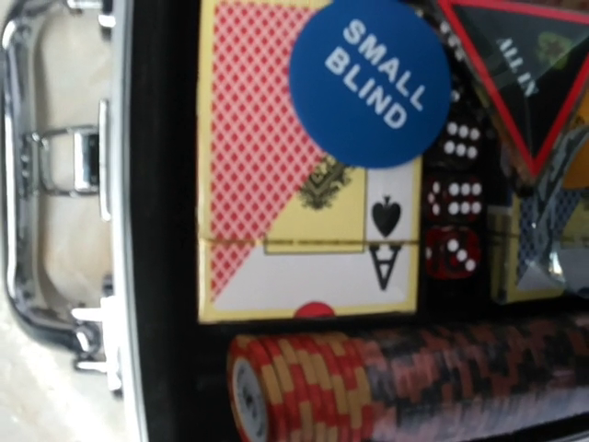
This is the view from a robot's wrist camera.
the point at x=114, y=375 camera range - 11.5 centimeters
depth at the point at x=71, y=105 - 13.4 centimeters
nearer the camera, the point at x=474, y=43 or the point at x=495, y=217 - The point at x=474, y=43
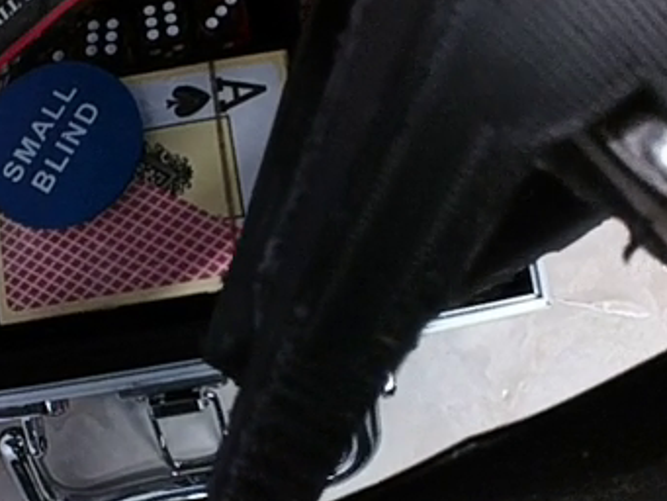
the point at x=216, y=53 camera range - 19.8 centimeters
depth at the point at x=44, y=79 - 17.9 centimeters
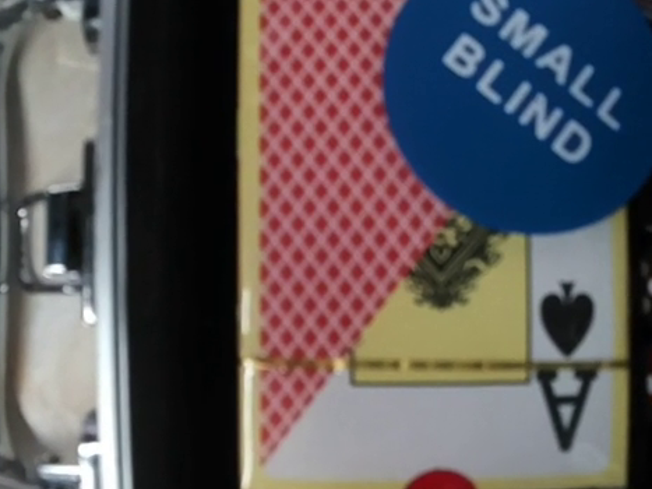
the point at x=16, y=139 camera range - 13.8 centimeters
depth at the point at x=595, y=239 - 11.4 centimeters
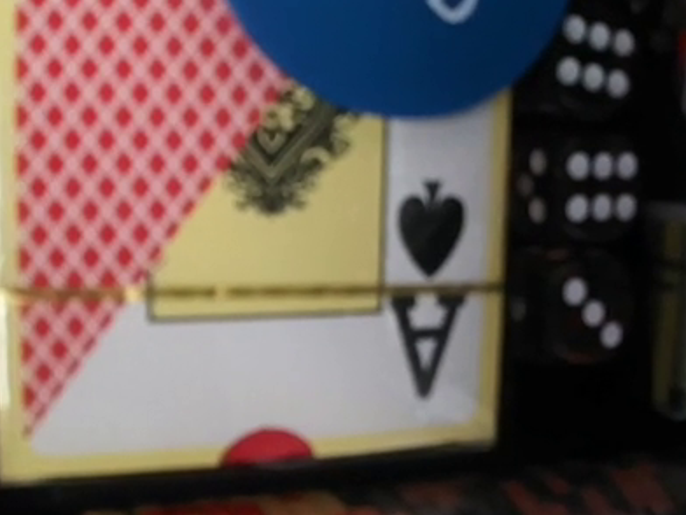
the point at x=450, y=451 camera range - 11.7 centimeters
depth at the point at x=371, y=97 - 10.3 centimeters
